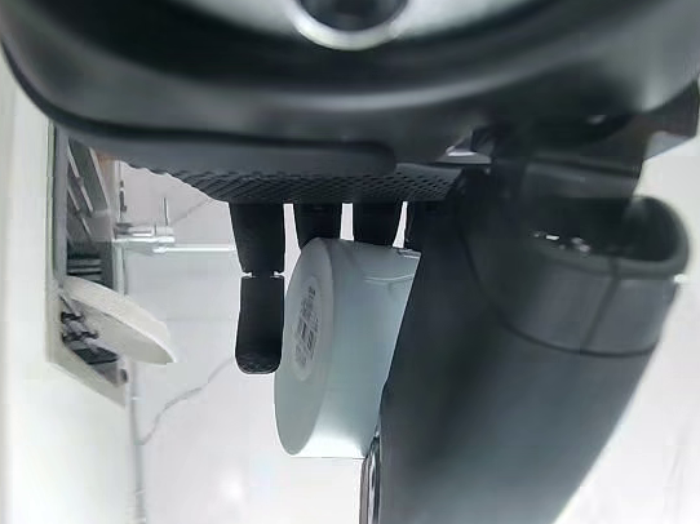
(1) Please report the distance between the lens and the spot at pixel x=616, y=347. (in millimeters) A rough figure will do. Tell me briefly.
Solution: Around 59 mm.
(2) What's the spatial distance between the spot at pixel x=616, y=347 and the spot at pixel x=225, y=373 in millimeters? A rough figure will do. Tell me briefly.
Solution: ~794 mm
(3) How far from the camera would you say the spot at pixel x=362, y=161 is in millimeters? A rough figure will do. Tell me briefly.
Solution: Close to 65 mm.
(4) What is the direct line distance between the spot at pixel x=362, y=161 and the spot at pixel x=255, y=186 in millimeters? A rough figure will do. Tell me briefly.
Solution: Roughly 45 mm in a straight line.
